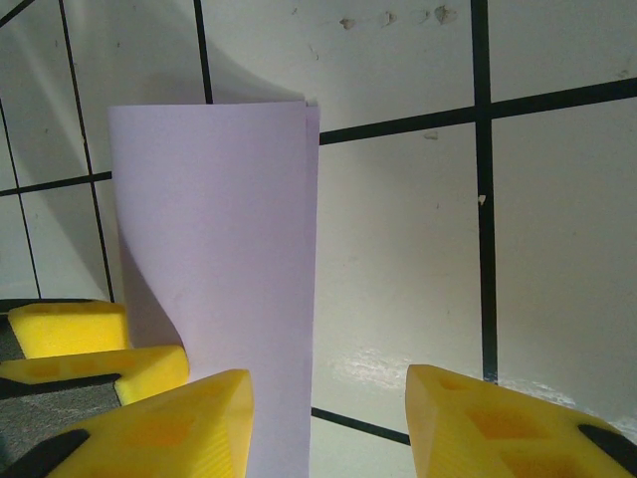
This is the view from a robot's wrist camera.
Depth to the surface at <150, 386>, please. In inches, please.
5.7 in, roughly.
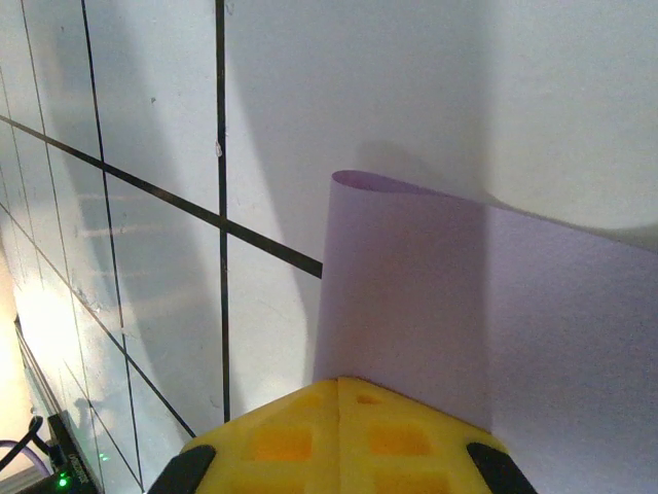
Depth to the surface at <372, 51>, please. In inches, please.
2.8 in, roughly.
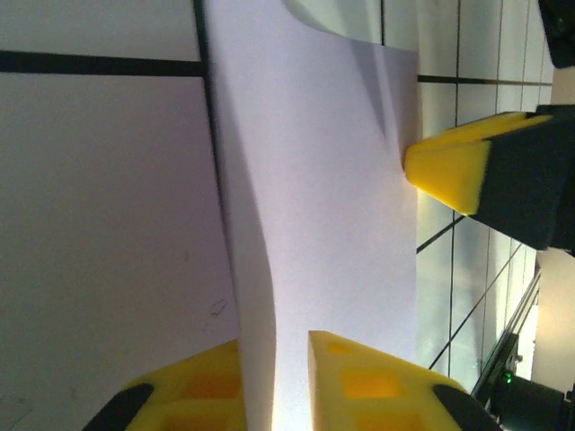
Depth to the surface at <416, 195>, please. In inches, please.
8.2 in, roughly.
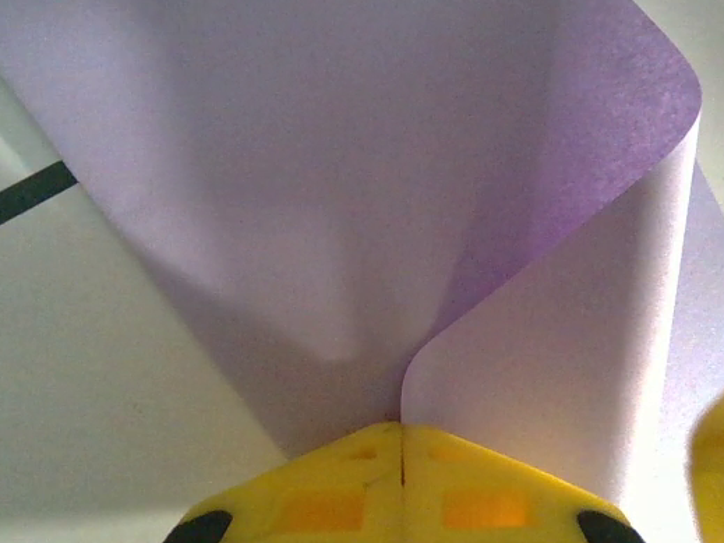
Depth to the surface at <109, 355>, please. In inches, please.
3.4 in, roughly.
